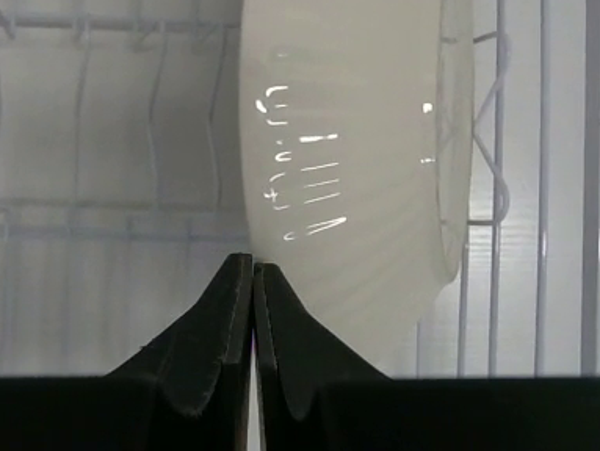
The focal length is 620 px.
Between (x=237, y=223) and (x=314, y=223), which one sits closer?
(x=314, y=223)

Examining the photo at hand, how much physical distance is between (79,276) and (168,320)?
53 mm

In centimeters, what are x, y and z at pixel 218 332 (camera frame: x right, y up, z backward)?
(-1.3, -1.7, -9.8)

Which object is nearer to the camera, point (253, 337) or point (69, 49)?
point (253, 337)

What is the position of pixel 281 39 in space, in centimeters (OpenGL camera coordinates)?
(-0.4, 4.2, -13.9)

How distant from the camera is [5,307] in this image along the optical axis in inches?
12.58

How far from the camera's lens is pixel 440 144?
0.176 metres

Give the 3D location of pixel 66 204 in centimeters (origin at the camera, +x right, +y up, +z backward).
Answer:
(-12.4, 1.1, -32.1)

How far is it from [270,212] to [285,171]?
0.010 meters

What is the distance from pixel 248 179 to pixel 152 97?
0.661 ft

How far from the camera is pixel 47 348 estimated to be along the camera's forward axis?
0.323 metres

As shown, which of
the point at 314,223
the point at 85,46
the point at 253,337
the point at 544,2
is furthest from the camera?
the point at 544,2

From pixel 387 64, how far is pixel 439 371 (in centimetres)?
23.6

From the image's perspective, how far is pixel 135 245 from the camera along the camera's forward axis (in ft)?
1.072

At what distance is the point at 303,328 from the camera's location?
3.99 inches

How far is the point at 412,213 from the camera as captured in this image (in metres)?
0.170

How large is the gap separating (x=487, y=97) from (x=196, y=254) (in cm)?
18.2

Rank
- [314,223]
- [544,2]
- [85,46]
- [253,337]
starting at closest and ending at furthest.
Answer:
[253,337] → [314,223] → [85,46] → [544,2]

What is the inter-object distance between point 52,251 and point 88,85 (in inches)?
3.58

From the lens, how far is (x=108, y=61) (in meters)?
0.320

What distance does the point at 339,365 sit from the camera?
86 millimetres

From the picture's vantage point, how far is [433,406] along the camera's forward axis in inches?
1.34

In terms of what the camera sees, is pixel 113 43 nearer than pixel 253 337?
No
